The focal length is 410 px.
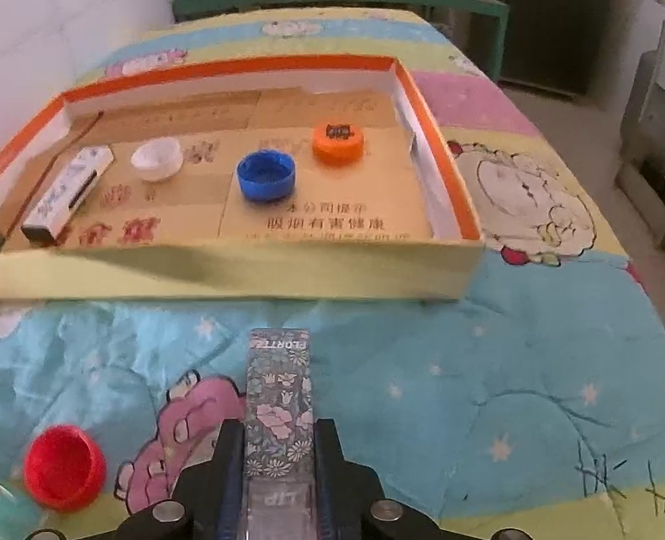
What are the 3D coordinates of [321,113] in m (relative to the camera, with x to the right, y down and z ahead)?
(-0.005, -0.113, 0.282)

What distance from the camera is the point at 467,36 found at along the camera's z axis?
196.4 centimetres

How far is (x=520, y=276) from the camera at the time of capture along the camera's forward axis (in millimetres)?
185

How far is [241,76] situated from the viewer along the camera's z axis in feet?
1.024

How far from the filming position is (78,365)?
0.473 ft

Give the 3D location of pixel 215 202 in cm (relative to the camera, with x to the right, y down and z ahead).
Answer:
(-6.1, -3.7, 21.2)

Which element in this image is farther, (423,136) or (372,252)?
(423,136)

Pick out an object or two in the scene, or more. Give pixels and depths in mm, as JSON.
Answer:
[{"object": "quilted table", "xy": [524, 375], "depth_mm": 148}, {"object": "floral lip box", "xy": [279, 435], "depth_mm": 108}]

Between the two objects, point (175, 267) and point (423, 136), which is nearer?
point (175, 267)

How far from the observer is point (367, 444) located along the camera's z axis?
5.04 inches

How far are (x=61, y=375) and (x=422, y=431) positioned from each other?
144 mm

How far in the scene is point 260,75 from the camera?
1.024 ft

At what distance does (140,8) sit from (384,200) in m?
0.755

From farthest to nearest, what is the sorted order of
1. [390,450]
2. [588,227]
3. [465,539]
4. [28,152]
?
[28,152], [588,227], [390,450], [465,539]

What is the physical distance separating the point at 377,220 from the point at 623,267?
0.480 ft

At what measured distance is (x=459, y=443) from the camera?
0.129m

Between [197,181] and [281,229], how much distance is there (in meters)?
0.066

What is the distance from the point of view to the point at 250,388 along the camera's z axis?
4.66 inches
